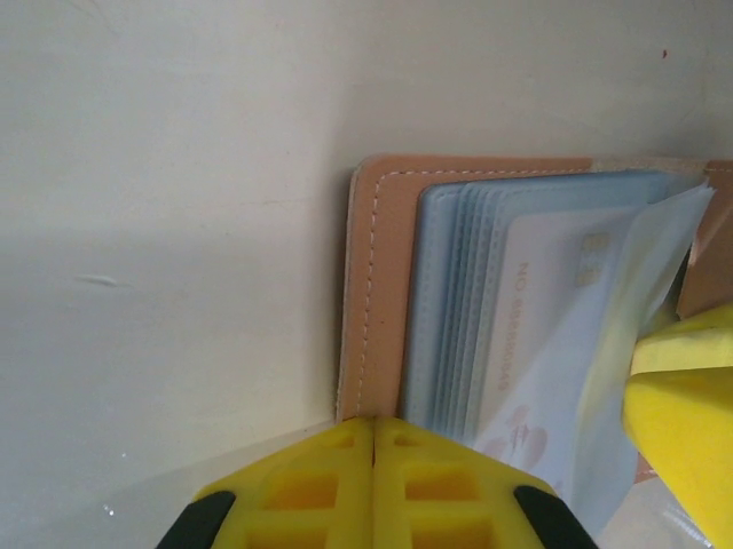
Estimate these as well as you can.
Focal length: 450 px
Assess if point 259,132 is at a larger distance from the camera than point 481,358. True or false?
false
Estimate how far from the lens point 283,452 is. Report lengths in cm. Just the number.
7.5
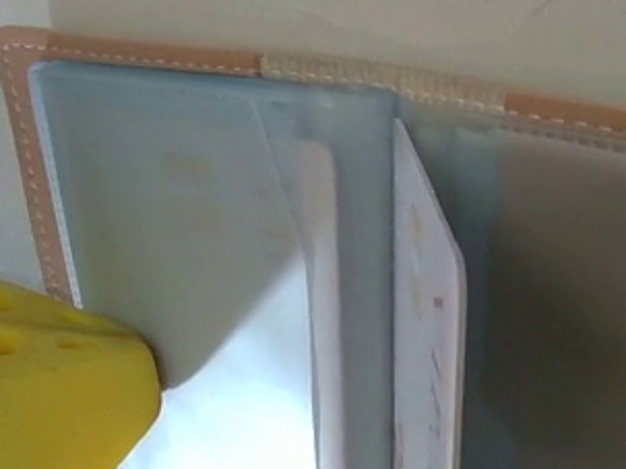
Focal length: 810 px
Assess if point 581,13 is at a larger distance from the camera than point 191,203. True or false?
false
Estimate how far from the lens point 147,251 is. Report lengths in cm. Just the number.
14.5
